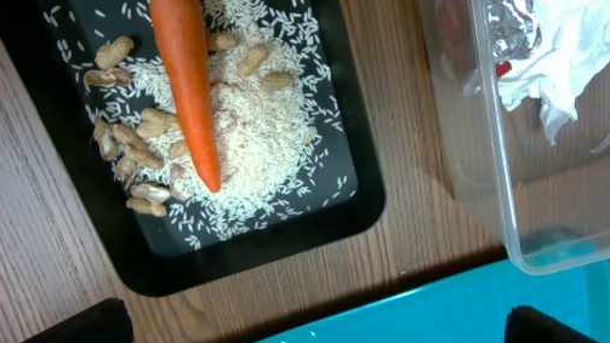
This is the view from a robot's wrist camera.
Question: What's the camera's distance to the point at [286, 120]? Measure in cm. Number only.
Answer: 28

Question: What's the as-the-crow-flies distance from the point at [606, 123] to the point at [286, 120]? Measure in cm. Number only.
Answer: 27

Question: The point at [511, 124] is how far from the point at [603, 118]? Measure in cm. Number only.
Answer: 8

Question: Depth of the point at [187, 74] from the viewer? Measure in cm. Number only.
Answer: 24

